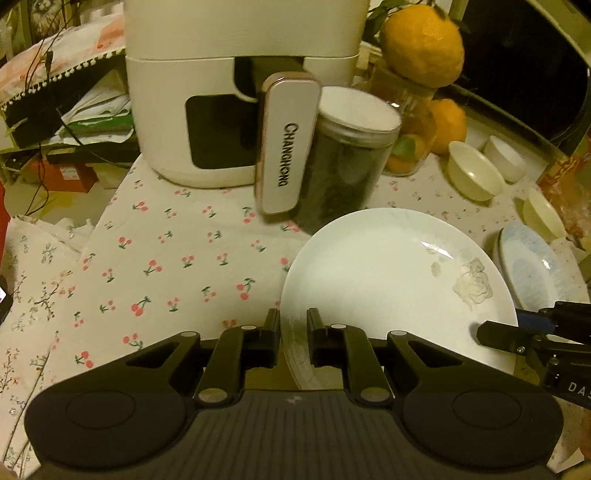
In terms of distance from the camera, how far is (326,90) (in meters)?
0.18

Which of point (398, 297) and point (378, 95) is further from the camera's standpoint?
point (378, 95)

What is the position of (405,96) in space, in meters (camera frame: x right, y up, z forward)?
(0.125, 0.175, 0.257)

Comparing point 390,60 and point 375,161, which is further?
point 390,60

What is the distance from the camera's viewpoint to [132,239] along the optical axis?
0.708 ft

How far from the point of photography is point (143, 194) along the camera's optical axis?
247 millimetres

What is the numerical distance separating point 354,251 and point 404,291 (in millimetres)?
46

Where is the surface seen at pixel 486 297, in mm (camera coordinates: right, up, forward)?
(145, -34, 169)

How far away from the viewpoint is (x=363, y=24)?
181 millimetres

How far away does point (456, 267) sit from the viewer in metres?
0.19

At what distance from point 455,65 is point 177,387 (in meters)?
0.33

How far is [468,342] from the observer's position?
0.528ft

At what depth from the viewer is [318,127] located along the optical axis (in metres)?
0.17

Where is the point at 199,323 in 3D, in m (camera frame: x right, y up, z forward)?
(-0.069, -0.052, 0.187)

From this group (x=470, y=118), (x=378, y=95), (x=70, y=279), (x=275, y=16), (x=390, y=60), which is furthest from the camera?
(x=470, y=118)

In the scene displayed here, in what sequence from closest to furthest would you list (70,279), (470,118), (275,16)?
(275,16)
(70,279)
(470,118)

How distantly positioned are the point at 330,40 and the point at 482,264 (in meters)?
0.21

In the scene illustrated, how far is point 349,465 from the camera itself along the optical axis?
3.8 cm

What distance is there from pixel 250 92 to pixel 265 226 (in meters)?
0.12

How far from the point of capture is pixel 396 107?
0.894ft

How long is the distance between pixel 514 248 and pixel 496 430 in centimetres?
36.1

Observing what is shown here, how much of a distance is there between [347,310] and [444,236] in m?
0.10

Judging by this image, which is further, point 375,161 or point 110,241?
point 110,241
